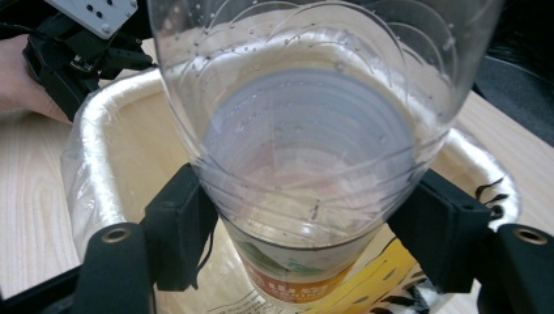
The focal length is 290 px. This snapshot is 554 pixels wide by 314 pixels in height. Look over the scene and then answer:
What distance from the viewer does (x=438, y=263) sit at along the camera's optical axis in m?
0.074

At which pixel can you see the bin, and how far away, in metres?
[103,157], 0.118 metres

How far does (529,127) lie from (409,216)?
5.538 feet

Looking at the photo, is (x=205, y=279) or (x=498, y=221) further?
(x=205, y=279)

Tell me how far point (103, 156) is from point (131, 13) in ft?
0.614

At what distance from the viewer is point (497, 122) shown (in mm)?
374

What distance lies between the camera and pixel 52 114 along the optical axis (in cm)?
25.8

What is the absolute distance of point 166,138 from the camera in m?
0.177

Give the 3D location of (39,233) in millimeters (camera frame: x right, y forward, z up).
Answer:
(-201, 239, -65)

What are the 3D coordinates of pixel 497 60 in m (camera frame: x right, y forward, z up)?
(1.285, 1.642, 0.558)

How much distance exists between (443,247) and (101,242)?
8.1 cm

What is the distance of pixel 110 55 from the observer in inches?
10.84

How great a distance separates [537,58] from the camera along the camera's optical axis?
163.0 cm

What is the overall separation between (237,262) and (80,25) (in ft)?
0.745

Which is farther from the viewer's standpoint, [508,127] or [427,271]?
[508,127]

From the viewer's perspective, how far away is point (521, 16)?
1.707 m

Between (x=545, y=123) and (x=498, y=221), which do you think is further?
(x=545, y=123)

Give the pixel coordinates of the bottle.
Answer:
(307, 131)

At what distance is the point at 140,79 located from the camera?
0.486 ft
